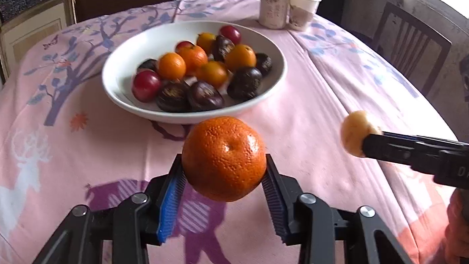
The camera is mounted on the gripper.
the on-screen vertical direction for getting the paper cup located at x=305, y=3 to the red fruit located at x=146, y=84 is down
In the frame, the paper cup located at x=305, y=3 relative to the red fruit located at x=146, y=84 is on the right.
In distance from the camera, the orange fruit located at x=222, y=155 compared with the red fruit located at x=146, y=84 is closer.
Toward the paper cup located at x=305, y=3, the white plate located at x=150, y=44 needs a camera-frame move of 30.1 cm to the right, 11.4 cm up and 4.5 cm forward.
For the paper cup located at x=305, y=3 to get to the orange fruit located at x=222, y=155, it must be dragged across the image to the left.
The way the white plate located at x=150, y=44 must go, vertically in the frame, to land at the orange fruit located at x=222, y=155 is down.
